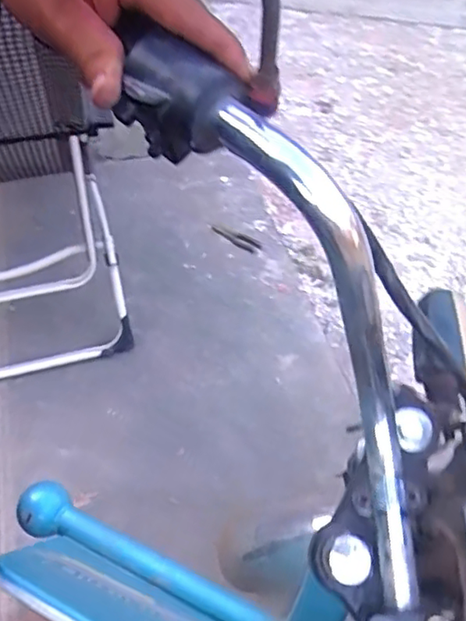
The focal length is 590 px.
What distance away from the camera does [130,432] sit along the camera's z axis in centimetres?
134.0

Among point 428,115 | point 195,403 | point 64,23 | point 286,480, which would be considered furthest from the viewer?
point 428,115

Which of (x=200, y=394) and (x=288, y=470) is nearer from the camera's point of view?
(x=288, y=470)

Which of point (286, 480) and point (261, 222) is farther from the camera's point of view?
point (261, 222)

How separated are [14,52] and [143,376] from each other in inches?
30.46

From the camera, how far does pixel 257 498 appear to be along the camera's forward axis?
1193mm

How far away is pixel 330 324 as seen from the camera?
1541 mm

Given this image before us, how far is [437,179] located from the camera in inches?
73.19

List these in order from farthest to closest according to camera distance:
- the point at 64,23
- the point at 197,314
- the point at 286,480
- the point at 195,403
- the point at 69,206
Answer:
1. the point at 69,206
2. the point at 197,314
3. the point at 195,403
4. the point at 286,480
5. the point at 64,23

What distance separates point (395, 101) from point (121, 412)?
5.403ft

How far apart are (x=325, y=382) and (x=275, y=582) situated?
612mm

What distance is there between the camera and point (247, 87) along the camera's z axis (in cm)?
31.2

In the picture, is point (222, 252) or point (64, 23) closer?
point (64, 23)

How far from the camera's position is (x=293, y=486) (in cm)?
119.6

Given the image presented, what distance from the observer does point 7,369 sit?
1448mm

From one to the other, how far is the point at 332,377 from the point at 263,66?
122.1 centimetres

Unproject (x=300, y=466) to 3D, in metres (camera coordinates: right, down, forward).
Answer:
(0.140, 0.326, 1.243)

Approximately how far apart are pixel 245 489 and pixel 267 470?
0.067 meters

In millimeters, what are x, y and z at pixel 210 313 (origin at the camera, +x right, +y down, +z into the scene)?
(-60, 7, 1569)

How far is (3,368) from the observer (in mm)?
1443

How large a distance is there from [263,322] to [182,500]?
51.8 centimetres

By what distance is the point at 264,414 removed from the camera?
137.3 centimetres

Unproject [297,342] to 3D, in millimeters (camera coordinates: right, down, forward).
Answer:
(162, 80, 1505)
